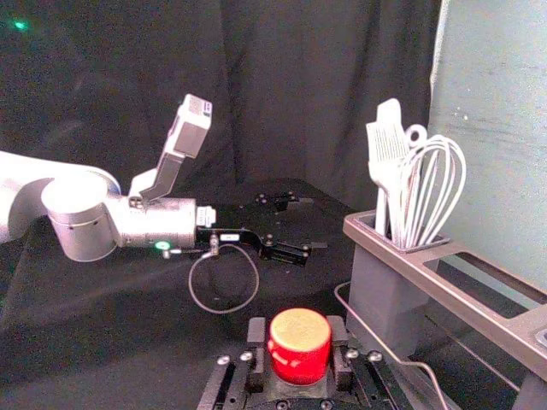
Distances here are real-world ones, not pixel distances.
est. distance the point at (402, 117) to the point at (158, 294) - 701 mm
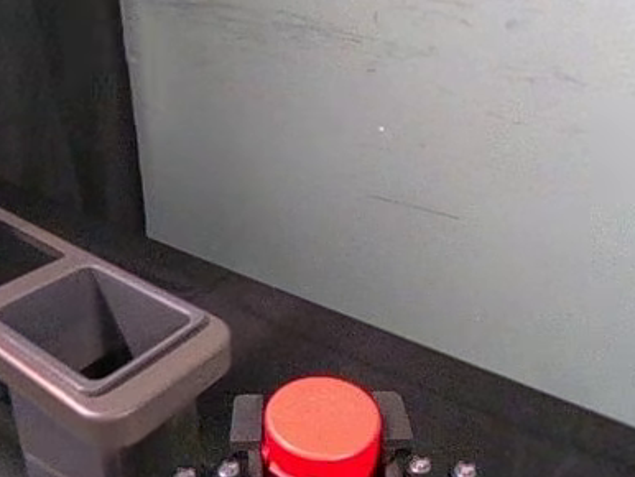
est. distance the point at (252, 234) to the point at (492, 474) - 610 mm
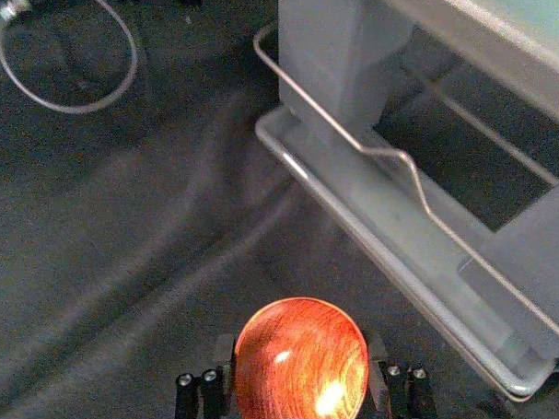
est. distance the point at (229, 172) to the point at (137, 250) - 85 mm
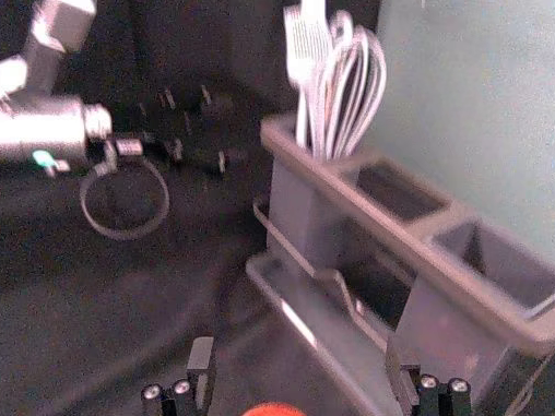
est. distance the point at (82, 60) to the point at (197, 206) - 431 mm
